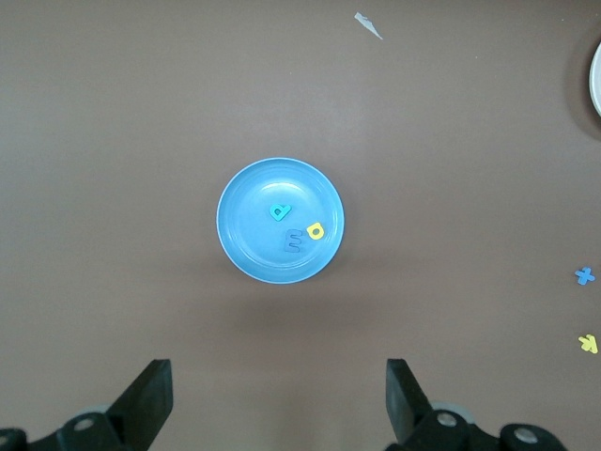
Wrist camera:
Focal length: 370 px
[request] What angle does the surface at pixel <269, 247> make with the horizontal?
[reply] 3°
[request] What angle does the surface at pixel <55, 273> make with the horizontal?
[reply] 0°
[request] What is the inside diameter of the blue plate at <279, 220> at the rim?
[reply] 7.3 inches
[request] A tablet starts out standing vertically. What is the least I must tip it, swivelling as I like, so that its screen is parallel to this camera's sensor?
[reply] 82°
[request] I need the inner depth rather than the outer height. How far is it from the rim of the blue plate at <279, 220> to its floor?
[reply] 0.8 inches
